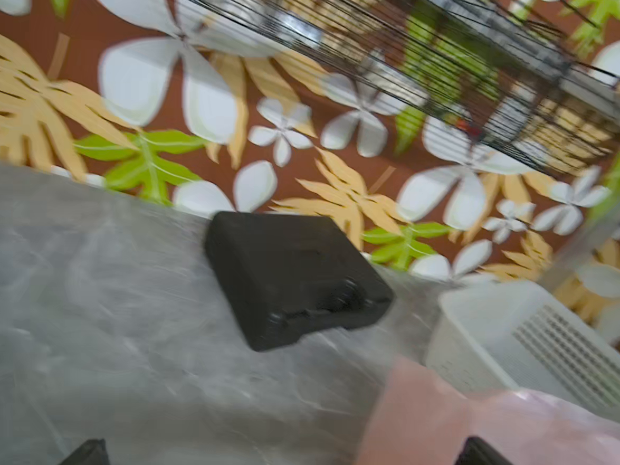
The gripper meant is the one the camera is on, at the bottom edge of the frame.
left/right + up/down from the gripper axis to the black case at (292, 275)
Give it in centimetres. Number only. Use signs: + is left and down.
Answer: [-1.4, 12.6]
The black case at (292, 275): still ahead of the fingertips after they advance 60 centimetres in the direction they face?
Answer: Nope.
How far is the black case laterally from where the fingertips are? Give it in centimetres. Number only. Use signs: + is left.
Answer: -1.4
